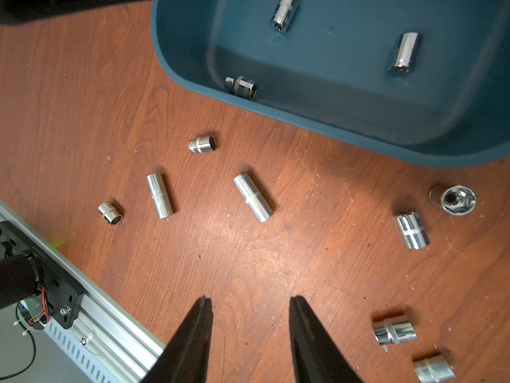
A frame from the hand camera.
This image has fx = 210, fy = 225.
Is the slim socket @ column 154, row 180 on the left or right of the gripper as seen in the photo? Answer in JSON. -> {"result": "left"}
Compute the distance from the fingertips to the chrome socket @ column 107, row 210. I need it in centimeters. Answer in JSON. -> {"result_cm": 25.8}
What is the remaining forward travel for the fingers to reach the slim socket @ column 154, row 180, in centimeters? Answer in JSON. -> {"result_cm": 15.3}
